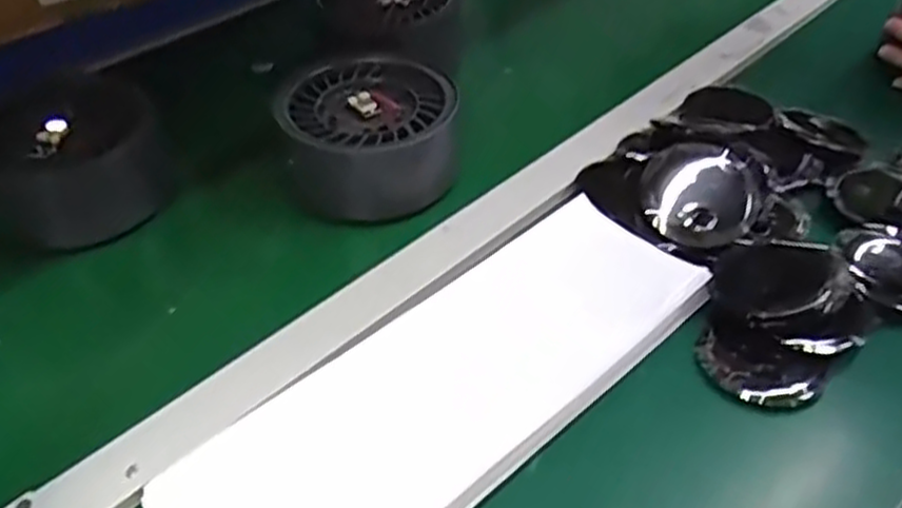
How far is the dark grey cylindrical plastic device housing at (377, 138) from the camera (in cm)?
63.7
